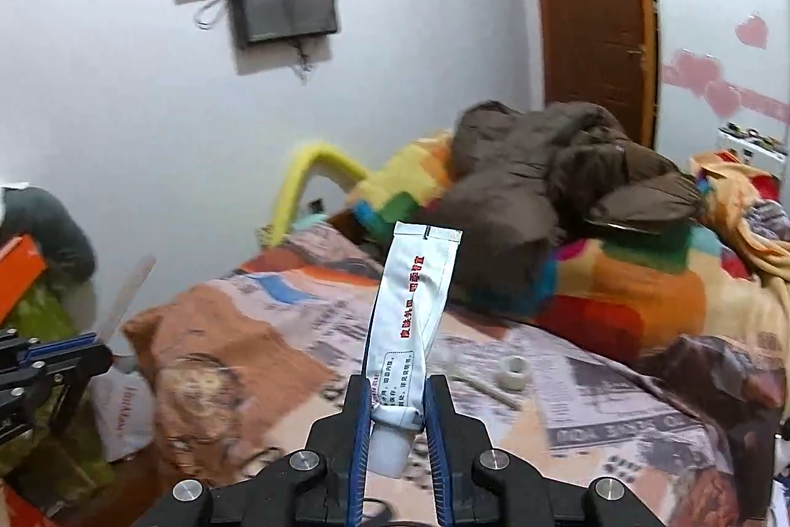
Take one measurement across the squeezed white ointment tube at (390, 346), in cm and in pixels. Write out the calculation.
Real span ≈ 2.3 cm
Endpoints: (367, 342), (426, 354)
Apparent span = sqrt((426 - 367)^2 + (354 - 342)^2) = 60 px
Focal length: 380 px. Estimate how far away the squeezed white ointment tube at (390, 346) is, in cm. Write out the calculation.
Distance = focal length * real span / apparent span = 380 * 2.3 / 60 = 14.6 cm
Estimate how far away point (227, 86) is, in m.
1.059
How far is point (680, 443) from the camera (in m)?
0.307
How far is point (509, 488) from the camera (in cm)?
6.7
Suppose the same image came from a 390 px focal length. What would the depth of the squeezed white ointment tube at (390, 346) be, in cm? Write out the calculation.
Distance = focal length * real span / apparent span = 390 * 2.3 / 60 = 14.9 cm
